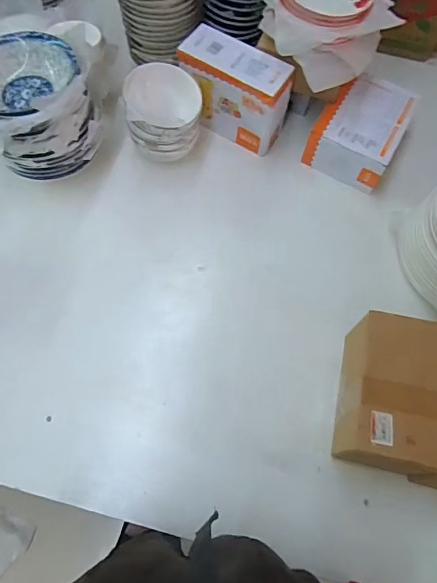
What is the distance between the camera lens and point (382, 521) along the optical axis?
2.365ft

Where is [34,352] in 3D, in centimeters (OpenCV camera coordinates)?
(-34.7, 11.6, 81.9)

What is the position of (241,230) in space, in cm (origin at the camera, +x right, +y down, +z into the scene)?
(5.0, -13.2, 93.2)

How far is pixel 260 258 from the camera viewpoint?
2.949 feet

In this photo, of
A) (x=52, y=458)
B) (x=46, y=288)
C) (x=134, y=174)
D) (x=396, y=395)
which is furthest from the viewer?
(x=134, y=174)

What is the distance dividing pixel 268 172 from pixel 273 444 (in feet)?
1.919

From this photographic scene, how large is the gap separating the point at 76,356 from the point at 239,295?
334 mm

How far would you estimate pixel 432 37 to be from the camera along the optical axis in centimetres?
102.7

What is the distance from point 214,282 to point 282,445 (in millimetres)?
331

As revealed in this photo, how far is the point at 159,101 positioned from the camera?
86.4 cm

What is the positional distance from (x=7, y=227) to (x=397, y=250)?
80.9 centimetres

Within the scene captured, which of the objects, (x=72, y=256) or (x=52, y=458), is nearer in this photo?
(x=52, y=458)

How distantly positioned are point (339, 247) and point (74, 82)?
599mm

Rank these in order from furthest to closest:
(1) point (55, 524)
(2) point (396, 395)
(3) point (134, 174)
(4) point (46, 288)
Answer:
(1) point (55, 524) → (3) point (134, 174) → (4) point (46, 288) → (2) point (396, 395)

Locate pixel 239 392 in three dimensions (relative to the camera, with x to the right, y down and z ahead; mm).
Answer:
(40, 188, 809)

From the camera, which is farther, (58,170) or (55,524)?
(55,524)

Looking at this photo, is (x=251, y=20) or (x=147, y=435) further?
(x=251, y=20)

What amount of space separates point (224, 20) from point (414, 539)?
1.059 metres

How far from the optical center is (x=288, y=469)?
2.497 ft

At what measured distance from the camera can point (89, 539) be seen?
1.124 metres

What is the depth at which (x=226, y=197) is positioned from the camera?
0.974 metres

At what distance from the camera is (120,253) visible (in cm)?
89.2

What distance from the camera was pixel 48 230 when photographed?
2.973 ft
